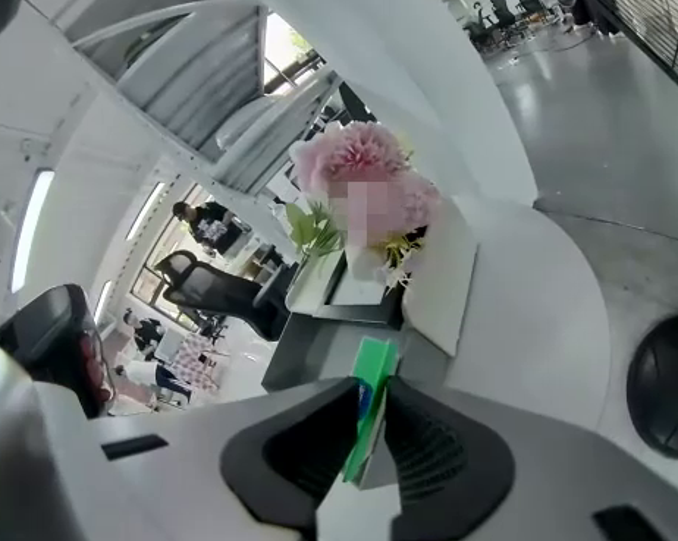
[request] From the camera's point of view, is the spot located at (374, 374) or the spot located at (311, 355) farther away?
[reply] The spot located at (311, 355).
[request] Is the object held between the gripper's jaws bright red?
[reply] No, the object held between the jaws is green.
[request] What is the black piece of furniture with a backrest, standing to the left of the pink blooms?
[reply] Chair
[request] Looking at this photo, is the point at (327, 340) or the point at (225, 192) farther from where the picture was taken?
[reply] The point at (225, 192).
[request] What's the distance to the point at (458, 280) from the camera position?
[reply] 18.5 cm.
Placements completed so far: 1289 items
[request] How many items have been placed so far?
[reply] So far, 1289 items have been placed.
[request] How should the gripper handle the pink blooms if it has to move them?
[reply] Gently, without crushing the petals.
